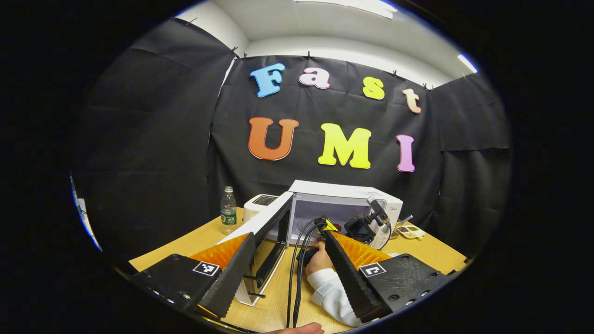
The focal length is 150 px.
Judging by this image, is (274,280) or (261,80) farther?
(261,80)

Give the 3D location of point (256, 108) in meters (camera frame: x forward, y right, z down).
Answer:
(0.862, -0.249, -0.441)

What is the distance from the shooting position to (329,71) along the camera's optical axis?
85.0 centimetres

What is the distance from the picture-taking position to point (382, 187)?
0.826 metres

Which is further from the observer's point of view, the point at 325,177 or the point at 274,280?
the point at 325,177

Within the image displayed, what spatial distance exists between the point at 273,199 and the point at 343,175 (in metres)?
0.462

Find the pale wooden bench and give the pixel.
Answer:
(431, 252)

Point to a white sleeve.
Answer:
[331, 292]

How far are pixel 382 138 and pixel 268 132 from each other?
0.733 metres

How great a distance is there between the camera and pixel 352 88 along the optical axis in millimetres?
843

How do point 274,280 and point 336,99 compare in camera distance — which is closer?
point 274,280

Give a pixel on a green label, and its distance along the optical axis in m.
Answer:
[228, 211], 0.467 m

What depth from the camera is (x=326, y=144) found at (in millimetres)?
855

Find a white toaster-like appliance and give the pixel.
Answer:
[259, 204]

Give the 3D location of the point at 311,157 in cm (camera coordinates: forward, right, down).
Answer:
(85.4, 9.3, -7.9)

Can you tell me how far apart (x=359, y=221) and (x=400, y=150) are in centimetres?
78.6

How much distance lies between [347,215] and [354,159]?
1.461 feet

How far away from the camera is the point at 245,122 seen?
33.78 inches

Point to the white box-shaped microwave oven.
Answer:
(344,204)

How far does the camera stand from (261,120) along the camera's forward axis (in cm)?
85.8

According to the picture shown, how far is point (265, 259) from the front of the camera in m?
0.290

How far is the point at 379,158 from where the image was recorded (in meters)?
0.833
